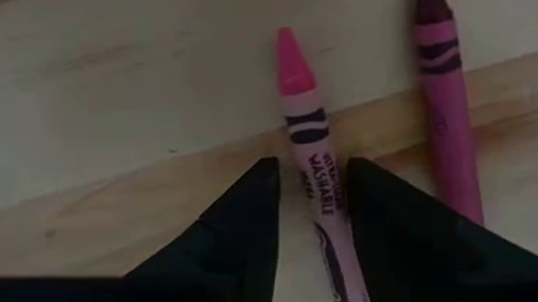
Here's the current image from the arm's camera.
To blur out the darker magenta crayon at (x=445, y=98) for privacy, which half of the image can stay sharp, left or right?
left

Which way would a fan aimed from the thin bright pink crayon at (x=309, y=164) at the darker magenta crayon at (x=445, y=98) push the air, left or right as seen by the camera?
right

